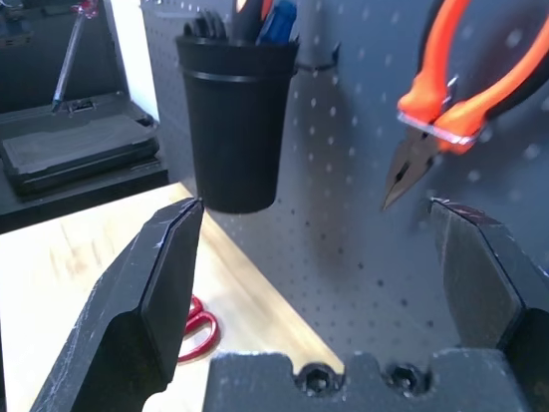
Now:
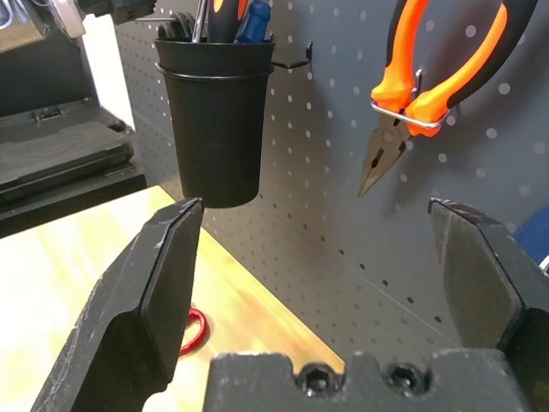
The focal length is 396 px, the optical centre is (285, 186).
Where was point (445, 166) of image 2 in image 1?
[477, 185]
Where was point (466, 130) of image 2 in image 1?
[503, 148]
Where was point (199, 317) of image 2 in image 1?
[211, 321]
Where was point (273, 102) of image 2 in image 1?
[296, 105]
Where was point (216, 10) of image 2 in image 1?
[239, 9]
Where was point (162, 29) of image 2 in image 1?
[188, 26]
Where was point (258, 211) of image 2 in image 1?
[276, 216]
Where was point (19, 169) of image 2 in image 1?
[48, 158]
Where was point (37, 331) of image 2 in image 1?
[51, 323]
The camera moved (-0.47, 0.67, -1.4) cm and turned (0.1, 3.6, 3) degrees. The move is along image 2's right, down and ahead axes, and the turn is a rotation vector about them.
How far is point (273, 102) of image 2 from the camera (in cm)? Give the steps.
Match in image 1: (296, 105)
Lens distortion: small
Corrected for the turn = (296, 105) rotated by (-0.1, -3.6, -3) degrees = (267, 106)
Shift in x = 267 - 273 = -6 px, too small to triangulate
Estimated depth ≈ 36.4 cm
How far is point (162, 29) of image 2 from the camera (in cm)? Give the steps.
Match in image 1: (188, 26)
Lens distortion: small
Corrected for the turn = (188, 26) rotated by (-0.1, -3.6, -3) degrees = (153, 30)
Shift in x = 153 - 162 = -9 px, too small to triangulate
Estimated depth ≈ 39.0 cm
